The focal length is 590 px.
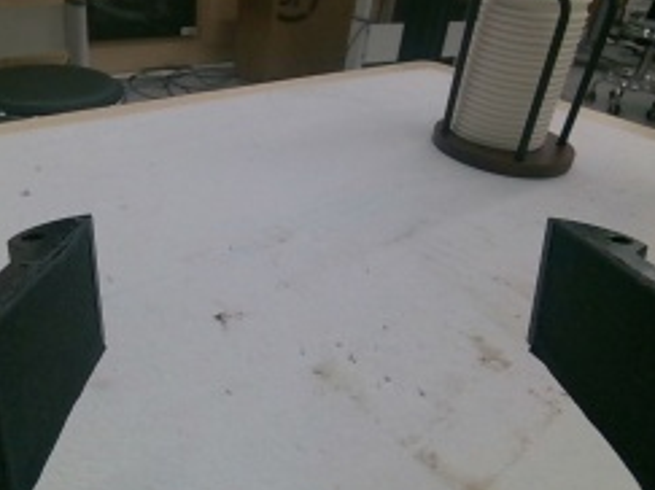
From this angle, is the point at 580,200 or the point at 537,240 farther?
the point at 580,200

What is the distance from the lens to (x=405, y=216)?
1.185 feet

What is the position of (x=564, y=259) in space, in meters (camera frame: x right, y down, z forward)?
(0.040, 0.003, 0.104)

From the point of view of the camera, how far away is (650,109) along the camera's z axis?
10.696ft

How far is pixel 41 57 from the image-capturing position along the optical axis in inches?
75.37

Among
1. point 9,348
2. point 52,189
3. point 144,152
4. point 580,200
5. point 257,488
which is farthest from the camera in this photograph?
point 580,200

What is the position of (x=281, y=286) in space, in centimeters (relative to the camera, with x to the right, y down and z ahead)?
(-2.3, 2.0, 27.9)

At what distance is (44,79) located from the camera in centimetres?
115.4

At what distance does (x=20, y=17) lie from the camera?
171.3 cm

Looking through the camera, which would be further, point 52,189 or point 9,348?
point 52,189

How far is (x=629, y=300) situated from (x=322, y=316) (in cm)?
18.4

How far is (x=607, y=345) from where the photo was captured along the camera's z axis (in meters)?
0.092

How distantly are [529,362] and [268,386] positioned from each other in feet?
0.376

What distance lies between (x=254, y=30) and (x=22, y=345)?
110.88 inches

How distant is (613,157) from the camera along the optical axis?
20.33 inches

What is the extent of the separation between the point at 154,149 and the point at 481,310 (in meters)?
0.241

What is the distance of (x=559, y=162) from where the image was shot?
45.3cm

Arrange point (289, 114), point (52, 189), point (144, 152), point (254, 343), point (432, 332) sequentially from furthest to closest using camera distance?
point (289, 114) → point (144, 152) → point (52, 189) → point (432, 332) → point (254, 343)

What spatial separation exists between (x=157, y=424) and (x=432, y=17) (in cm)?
154.6

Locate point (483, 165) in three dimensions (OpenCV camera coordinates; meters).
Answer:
(0.113, -0.058, 0.443)

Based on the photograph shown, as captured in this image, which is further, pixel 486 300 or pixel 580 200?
pixel 580 200

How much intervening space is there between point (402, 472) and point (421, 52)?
5.039 feet

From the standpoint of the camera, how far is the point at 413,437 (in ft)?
0.694
